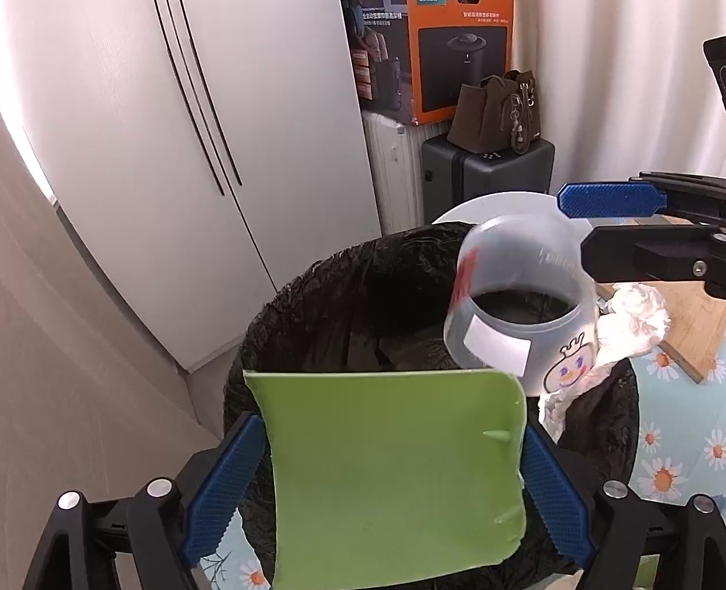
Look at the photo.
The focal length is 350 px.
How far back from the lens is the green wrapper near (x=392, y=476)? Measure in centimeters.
10.6 centimeters from the camera.
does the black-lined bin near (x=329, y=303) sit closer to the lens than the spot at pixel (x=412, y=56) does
yes
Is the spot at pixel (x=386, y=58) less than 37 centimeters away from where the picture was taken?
no
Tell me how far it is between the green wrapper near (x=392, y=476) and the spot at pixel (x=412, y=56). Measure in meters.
Just about 0.992 meters.
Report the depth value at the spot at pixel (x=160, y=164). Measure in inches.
About 33.7 inches from the camera.
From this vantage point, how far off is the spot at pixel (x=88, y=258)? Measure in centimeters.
Approximately 85.1 centimeters.
